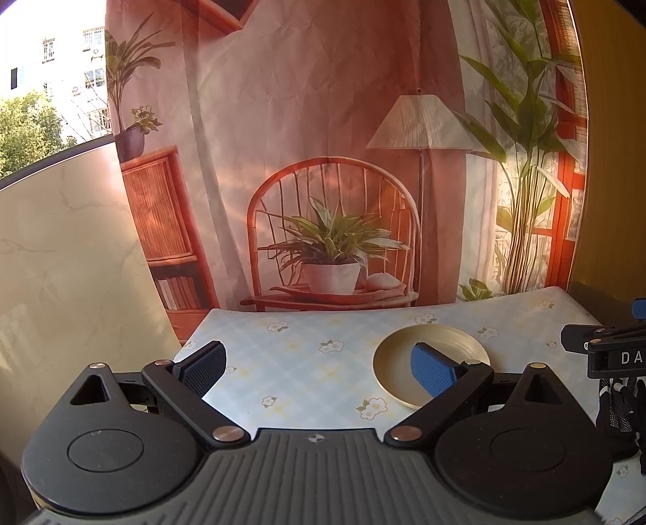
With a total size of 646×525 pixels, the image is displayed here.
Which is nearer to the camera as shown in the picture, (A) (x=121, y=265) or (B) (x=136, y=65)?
(B) (x=136, y=65)

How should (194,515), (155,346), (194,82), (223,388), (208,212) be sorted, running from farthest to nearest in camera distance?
(155,346) > (208,212) > (194,82) > (223,388) > (194,515)

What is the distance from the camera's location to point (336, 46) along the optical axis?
0.491 meters

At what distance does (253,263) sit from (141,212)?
0.341 m

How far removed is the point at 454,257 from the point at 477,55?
495mm

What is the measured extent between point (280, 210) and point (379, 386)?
1.426ft

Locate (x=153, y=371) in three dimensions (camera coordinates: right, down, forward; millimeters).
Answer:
(-55, 33, 87)

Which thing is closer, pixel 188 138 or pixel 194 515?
pixel 194 515

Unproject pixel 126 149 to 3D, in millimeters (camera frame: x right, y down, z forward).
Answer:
(-490, -318, 617)

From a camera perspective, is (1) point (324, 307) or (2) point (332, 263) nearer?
(2) point (332, 263)

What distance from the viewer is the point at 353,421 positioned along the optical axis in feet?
1.304

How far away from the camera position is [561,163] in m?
0.543

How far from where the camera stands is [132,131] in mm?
593

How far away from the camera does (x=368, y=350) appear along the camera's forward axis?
534 mm

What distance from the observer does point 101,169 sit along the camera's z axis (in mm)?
741

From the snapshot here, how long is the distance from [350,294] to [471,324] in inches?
12.21

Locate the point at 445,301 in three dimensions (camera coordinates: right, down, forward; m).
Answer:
(0.346, 0.075, 0.764)

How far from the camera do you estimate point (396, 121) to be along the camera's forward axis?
0.559 m

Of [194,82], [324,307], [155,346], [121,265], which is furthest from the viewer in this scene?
[155,346]

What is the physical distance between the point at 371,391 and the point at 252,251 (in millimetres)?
451

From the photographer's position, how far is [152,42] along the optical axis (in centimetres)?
48.2

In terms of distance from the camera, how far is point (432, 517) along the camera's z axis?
1.40 inches

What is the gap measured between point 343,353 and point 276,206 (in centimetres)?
35.6
